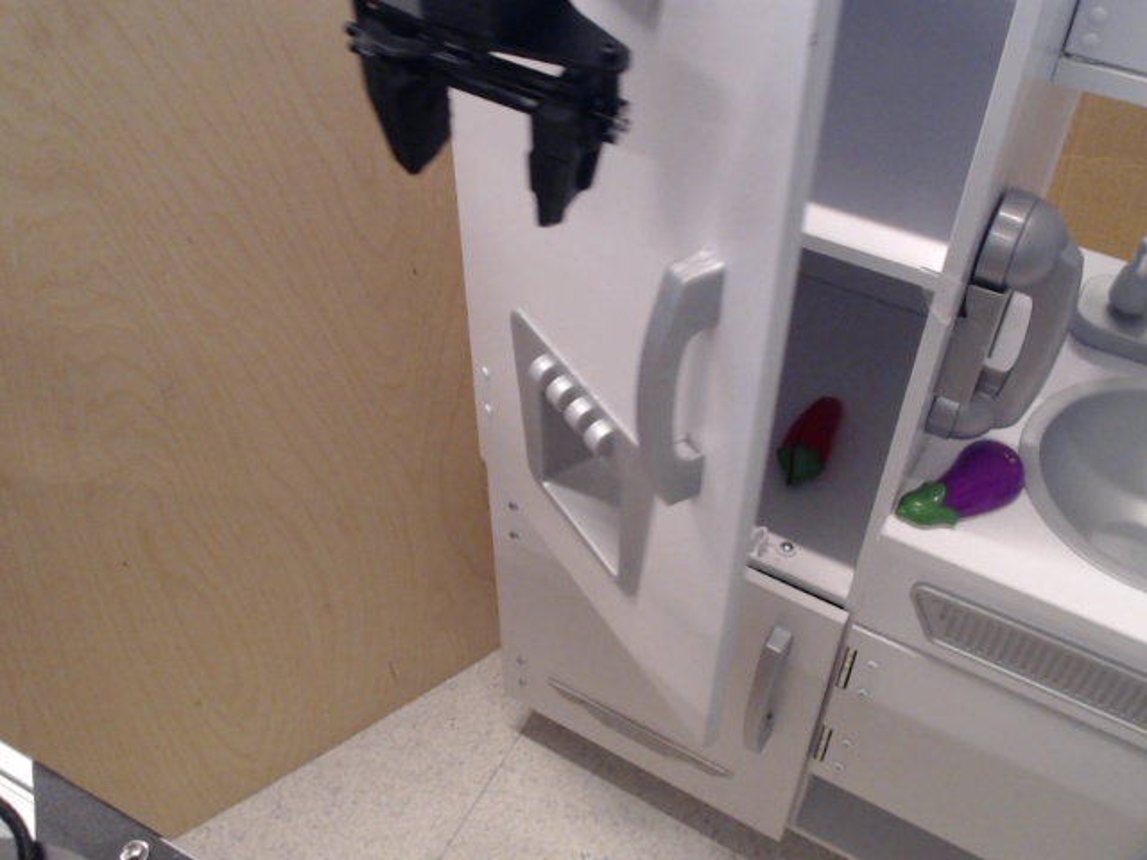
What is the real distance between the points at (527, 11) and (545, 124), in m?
0.03
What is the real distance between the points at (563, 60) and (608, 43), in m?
0.01
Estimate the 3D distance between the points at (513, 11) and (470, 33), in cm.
1.4
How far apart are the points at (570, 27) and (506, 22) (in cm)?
1.9
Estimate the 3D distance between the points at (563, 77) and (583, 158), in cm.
4.2
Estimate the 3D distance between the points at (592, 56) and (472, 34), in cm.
3.7
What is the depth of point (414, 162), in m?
0.38
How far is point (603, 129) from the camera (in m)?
0.33
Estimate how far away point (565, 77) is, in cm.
32.8
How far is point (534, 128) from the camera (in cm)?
33.3
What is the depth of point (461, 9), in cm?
31.7
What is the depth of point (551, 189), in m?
0.35
